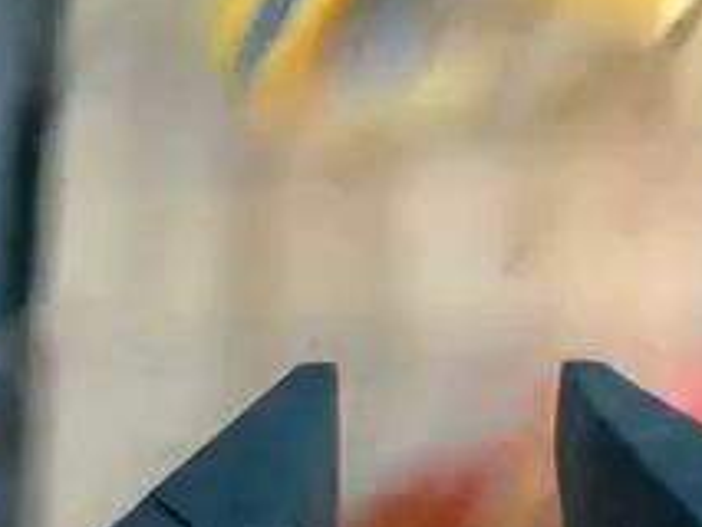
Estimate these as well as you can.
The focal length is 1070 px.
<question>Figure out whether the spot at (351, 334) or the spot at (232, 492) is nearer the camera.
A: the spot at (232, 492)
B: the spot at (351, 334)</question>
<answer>A: the spot at (232, 492)</answer>
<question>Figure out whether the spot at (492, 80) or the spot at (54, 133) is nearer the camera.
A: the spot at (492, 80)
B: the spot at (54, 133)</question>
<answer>A: the spot at (492, 80)</answer>
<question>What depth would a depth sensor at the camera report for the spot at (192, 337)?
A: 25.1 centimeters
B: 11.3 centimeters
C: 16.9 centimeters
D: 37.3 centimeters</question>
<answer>D: 37.3 centimeters</answer>
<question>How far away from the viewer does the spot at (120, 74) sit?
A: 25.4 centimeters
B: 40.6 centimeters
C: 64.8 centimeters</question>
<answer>B: 40.6 centimeters</answer>
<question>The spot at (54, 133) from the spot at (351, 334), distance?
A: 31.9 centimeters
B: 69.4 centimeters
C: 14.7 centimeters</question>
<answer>C: 14.7 centimeters</answer>
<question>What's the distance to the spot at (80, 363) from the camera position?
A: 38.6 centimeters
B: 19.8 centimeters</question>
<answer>A: 38.6 centimeters</answer>
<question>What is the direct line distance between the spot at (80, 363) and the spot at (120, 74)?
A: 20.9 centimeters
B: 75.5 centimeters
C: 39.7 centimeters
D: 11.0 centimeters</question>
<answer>D: 11.0 centimeters</answer>
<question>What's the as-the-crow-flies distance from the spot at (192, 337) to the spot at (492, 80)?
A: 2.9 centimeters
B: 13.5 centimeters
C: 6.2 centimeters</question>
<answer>B: 13.5 centimeters</answer>
